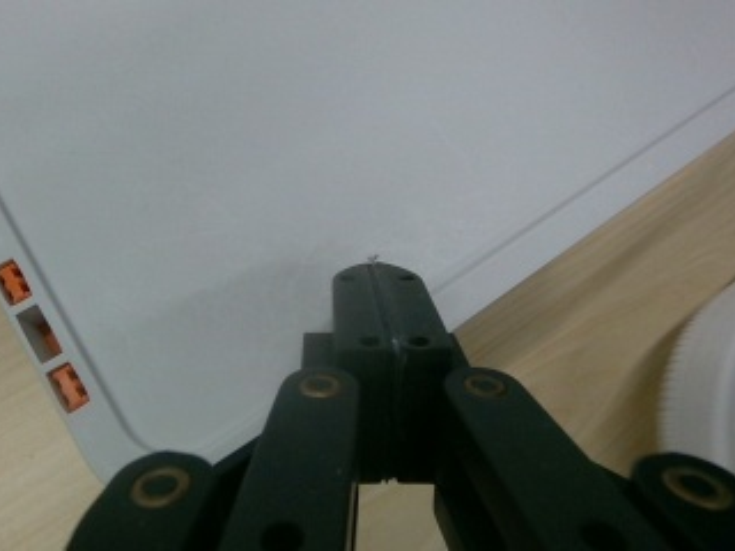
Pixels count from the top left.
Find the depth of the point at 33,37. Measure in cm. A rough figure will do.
13
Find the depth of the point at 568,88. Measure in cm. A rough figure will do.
15
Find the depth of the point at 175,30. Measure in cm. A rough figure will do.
14
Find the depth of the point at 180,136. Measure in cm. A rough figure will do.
13
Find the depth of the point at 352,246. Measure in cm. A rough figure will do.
13
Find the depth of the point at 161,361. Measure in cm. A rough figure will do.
11
